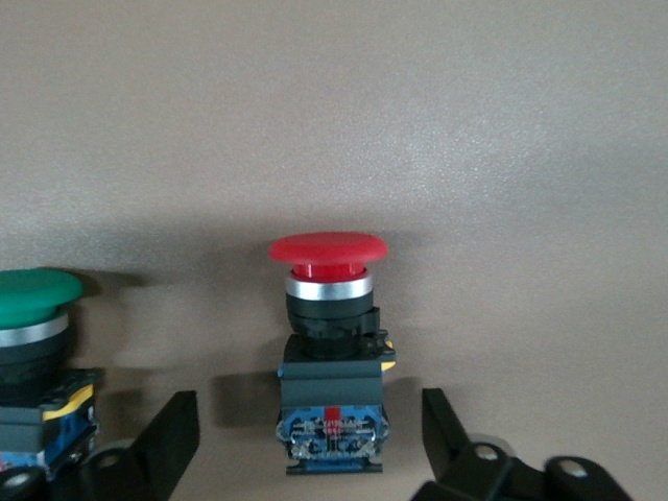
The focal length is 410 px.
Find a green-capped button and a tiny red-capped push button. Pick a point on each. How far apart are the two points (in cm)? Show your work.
Green-capped button: pixel (31, 292), depth: about 13.0 cm
Tiny red-capped push button: pixel (332, 256), depth: about 12.6 cm
Gap across the image: about 9.8 cm
Depth gap = 13.0 - 12.6 = 0.4 cm
Distance = sqrt(gap across the image^2 + depth gap^2) = sqrt(9.8^2 + 0.4^2) = 9.8 cm
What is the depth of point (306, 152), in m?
0.15
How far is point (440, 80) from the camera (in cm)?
14.6
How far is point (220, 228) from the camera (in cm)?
15.2
